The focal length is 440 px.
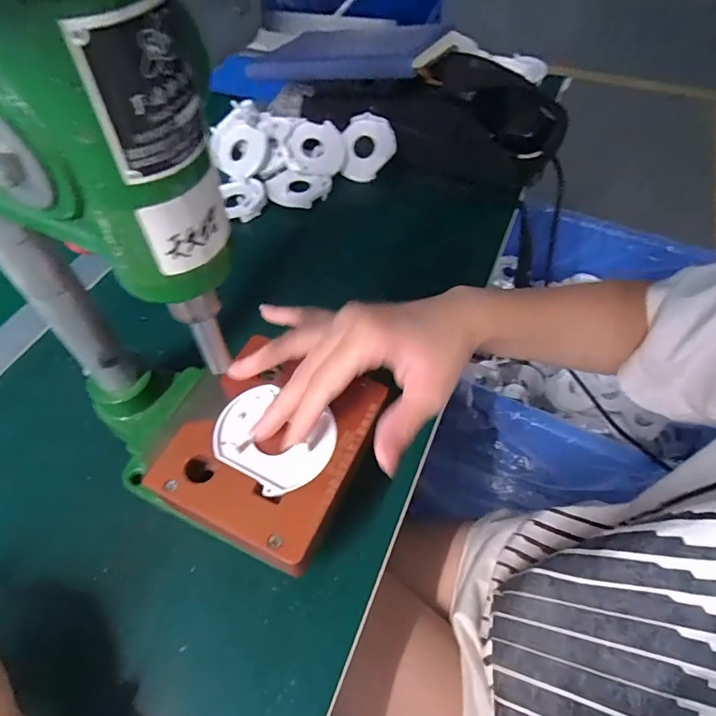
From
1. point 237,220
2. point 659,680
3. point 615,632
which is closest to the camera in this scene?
point 659,680

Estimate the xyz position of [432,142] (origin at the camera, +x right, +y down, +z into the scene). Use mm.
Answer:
(82, -241, 523)

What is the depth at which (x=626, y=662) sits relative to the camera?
0.802 feet

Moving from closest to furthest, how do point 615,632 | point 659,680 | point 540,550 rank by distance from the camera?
point 659,680, point 615,632, point 540,550

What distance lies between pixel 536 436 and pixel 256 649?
42.0cm

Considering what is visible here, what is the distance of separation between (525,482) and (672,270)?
444 millimetres

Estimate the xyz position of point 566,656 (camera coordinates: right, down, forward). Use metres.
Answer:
(0.130, 0.188, 0.271)

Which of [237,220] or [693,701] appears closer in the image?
[693,701]

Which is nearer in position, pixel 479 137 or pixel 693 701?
pixel 693 701

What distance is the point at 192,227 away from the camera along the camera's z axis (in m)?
0.136

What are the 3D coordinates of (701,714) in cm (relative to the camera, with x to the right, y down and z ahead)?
(15.8, 16.5, 20.0)

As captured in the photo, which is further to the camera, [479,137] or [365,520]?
[479,137]

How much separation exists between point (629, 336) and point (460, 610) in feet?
0.856

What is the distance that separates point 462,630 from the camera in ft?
1.188

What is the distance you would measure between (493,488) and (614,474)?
0.163 meters

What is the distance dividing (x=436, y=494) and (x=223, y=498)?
502 millimetres

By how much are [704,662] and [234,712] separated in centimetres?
24.3

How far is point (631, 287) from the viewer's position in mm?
333

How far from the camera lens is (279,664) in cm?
24.0

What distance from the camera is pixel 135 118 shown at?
107mm

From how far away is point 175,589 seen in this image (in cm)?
26.2

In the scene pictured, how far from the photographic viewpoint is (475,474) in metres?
0.645

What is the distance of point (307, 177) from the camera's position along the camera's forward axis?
509 millimetres
